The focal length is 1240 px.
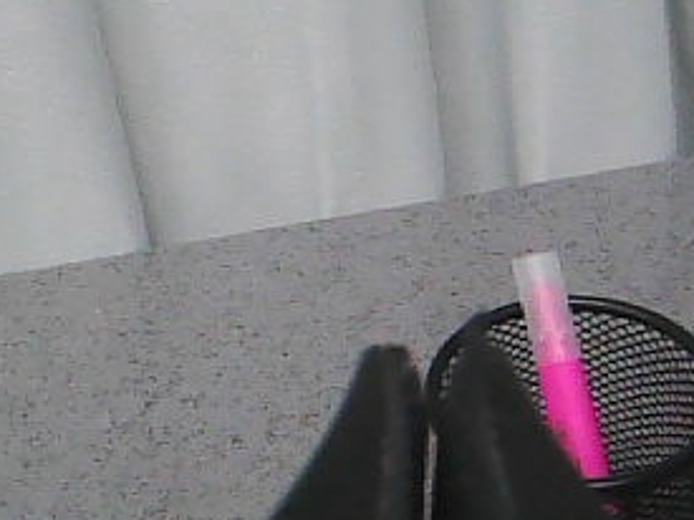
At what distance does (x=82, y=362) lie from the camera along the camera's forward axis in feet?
1.88

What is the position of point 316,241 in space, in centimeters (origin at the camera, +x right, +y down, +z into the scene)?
(-1.5, -1.0, 63.8)

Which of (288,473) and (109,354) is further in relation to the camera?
(109,354)

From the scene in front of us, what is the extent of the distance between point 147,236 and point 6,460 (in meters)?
0.17

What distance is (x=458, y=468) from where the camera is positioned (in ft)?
0.31

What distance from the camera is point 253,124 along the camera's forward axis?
2.112 feet

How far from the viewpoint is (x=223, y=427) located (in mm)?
525

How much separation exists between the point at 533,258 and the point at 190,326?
0.23 m

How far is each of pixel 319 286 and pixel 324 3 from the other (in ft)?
0.44

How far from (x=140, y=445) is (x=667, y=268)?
0.830 feet

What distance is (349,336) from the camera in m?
0.57

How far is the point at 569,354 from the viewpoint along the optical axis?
0.39 meters

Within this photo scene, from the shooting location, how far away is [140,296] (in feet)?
2.01

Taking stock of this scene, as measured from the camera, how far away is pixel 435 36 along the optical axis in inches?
24.99

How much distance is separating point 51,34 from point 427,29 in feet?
0.61

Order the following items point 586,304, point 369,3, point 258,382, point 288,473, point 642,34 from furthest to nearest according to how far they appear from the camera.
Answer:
point 642,34
point 369,3
point 258,382
point 288,473
point 586,304

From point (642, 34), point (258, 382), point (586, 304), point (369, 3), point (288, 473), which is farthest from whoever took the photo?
point (642, 34)

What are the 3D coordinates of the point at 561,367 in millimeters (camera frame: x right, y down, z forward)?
(66, 32, 385)

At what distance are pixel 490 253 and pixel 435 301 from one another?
0.05 meters

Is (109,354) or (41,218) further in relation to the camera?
(41,218)

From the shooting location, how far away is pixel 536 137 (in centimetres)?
65.8

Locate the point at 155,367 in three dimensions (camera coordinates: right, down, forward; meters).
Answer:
(-0.083, 0.045, 0.563)

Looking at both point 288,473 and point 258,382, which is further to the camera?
point 258,382
